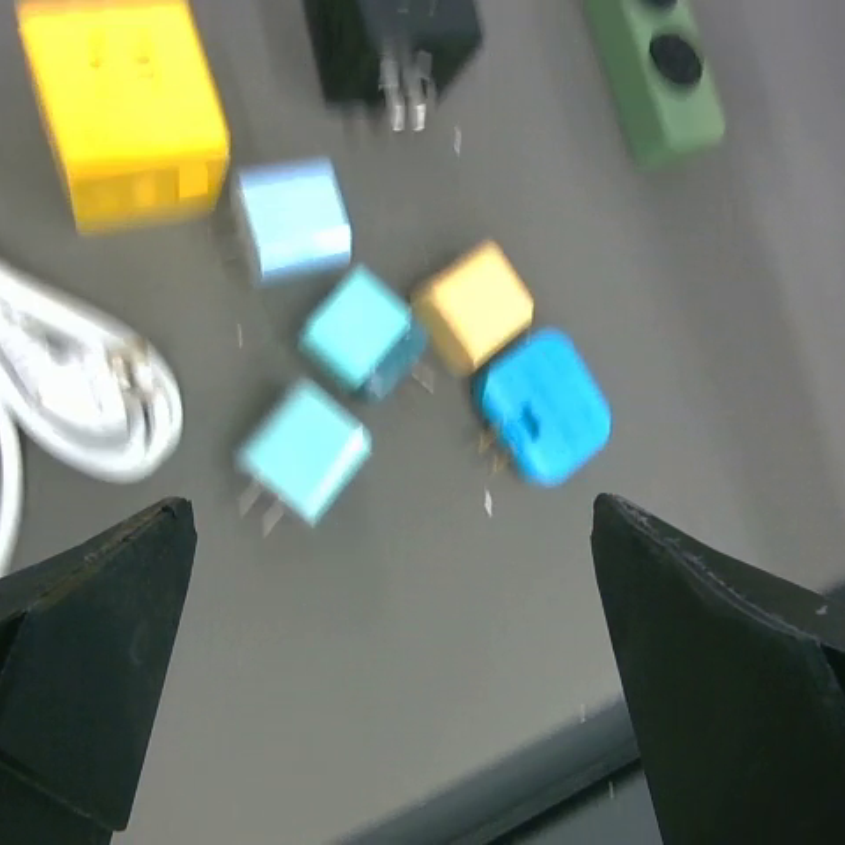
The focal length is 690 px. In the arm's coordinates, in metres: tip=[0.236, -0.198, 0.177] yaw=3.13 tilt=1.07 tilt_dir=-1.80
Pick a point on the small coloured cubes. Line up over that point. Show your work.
Small coloured cubes: at (363, 331)
Going straight down, the gripper lands at: (257, 522)
Offset right in the image ~ 0.038 m
Offset up in the image ~ 0.081 m
Image right, in the arm's axes = (cos(yaw), sin(yaw)) = (cos(3.13), sin(3.13)) = (-1.000, 0.012)
Image up, in the arm's axes = (-sin(yaw), cos(yaw)) = (-0.012, -1.000)
Move = offset right * image right + offset up * image up = 0.038 * (-1.000, 0.012) + 0.081 * (-0.012, -1.000) = (-0.039, -0.081) m
New position = tip + move = (0.236, -0.198) + (-0.039, -0.081) = (0.197, -0.279) m
Length of the move = sqrt((-0.039)**2 + (-0.081)**2) = 0.090 m
Already lined up (within 0.02 m)? 0.090 >= 0.02, so no
